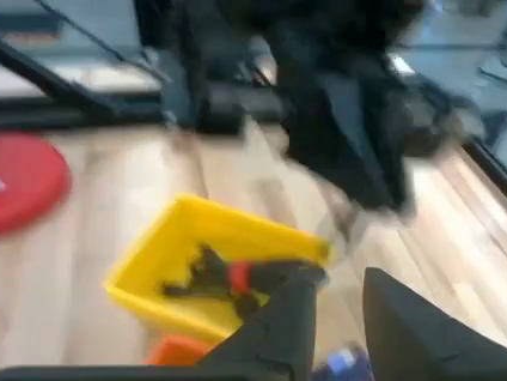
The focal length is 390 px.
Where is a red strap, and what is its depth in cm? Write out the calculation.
Position in the image: (238, 267)
Endpoints: (239, 262), (239, 294)
Span in the image = 294 − 262 = 32 px
Actual span ≈ 2.6 cm
Depth = focal length × actual span / span in the image = 390 × 2.6 / 32 = 31.7 cm
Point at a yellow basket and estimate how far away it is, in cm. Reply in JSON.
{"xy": [197, 222], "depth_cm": 36.5}
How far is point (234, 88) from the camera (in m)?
0.208
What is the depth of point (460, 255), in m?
0.440
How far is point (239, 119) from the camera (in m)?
0.221
